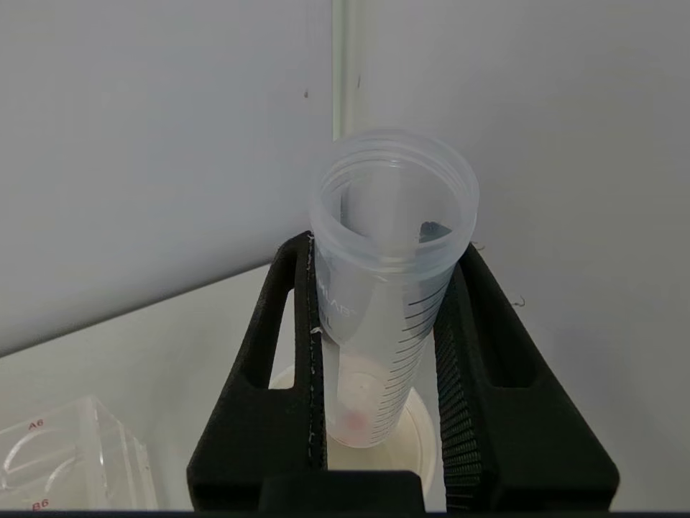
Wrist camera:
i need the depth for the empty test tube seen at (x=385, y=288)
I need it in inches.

4.1

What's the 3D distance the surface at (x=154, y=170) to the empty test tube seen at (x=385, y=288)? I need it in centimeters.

22.5

